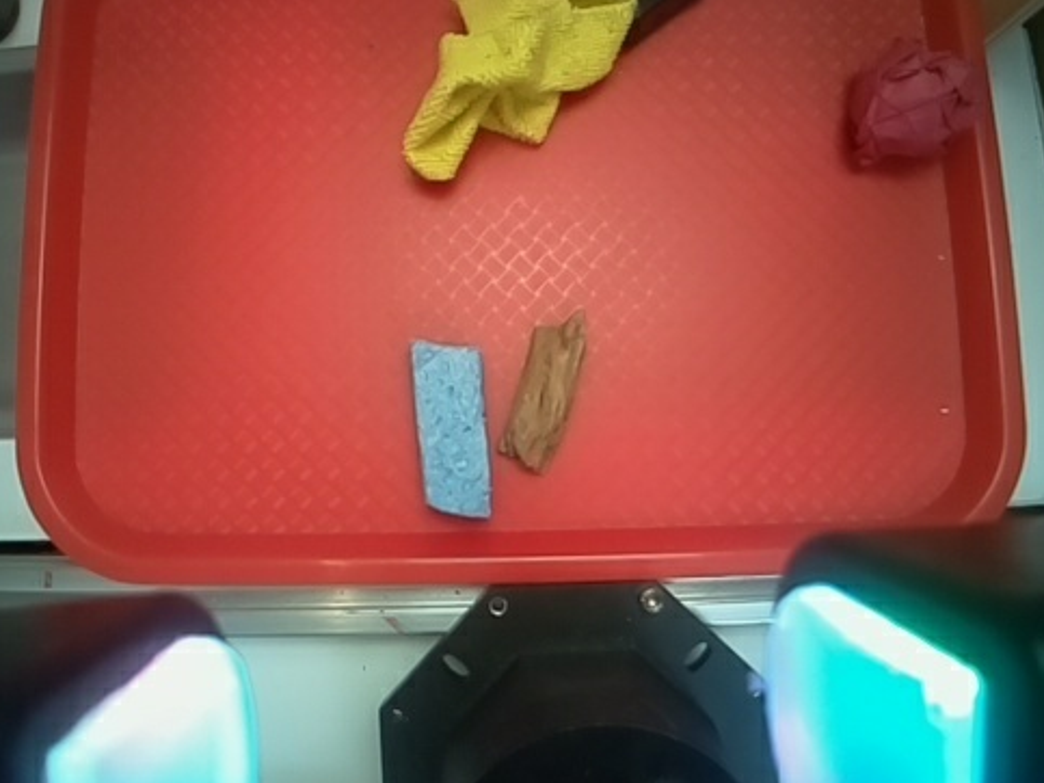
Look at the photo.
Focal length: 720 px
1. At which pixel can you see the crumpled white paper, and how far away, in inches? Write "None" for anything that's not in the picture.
None
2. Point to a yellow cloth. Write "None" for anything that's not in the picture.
column 506, row 57
